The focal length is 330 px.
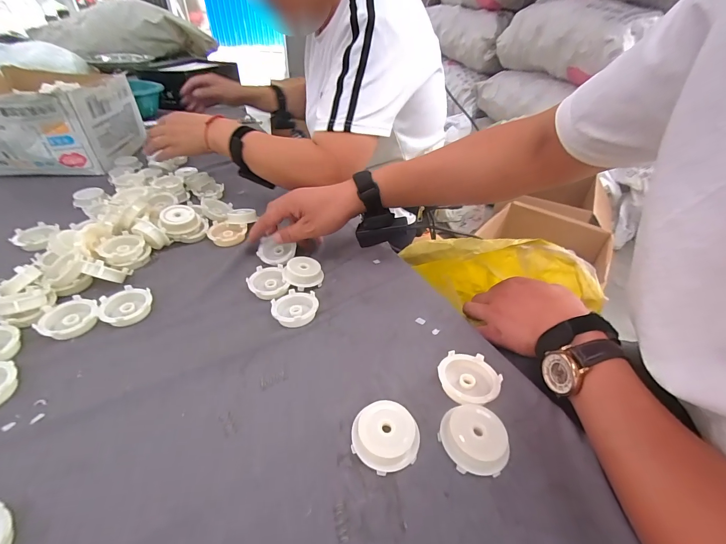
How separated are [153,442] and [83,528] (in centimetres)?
6.3

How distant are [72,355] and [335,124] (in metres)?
0.42

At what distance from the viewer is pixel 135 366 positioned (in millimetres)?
334

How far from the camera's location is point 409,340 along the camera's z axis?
0.38 m

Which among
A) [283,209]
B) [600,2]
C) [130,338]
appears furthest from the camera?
[600,2]

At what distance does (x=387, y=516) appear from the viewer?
0.25m

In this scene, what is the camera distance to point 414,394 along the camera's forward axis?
325 millimetres

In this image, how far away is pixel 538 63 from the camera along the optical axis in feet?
6.72

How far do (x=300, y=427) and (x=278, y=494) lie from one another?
5.4 centimetres

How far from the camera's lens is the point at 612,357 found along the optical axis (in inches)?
11.47

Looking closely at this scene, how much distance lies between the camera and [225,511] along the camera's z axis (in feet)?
0.80

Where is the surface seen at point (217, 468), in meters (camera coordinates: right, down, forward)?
(-0.118, 0.160, 0.266)

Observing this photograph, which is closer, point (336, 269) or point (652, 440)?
point (652, 440)

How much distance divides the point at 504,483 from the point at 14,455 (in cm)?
39.6

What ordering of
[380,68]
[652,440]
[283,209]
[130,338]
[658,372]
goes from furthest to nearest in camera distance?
[380,68] → [283,209] → [130,338] → [658,372] → [652,440]

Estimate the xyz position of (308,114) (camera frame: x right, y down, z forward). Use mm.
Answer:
(-119, -343, 714)

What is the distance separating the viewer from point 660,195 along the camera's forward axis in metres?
0.25

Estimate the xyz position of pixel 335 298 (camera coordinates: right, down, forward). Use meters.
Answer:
(-0.035, 0.034, 0.421)

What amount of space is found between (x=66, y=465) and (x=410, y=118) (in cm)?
63.2

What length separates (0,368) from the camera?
0.32 metres

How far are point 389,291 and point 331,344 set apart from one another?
4.51 inches

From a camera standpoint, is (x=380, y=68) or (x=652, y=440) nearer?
(x=652, y=440)

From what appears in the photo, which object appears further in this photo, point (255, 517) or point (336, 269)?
point (336, 269)
